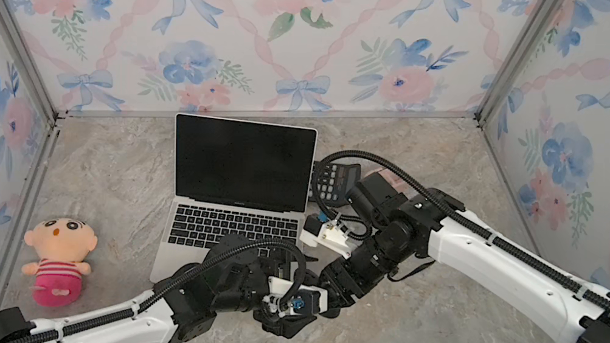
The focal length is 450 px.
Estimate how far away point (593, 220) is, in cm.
89.0
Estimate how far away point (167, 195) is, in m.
1.059
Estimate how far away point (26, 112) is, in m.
1.160
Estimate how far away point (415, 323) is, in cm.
88.1
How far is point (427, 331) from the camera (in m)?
0.870
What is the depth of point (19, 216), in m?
1.073
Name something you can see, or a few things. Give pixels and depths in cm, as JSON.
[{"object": "silver laptop black screen", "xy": [259, 197], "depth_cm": 103.7}, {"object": "black wireless mouse", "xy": [286, 326], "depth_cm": 69.6}, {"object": "black calculator", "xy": [335, 180], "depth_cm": 106.1}, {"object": "plush doll pink striped", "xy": [62, 247], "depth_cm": 89.8}]
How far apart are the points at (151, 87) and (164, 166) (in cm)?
22.9
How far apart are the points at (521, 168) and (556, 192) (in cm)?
13.5
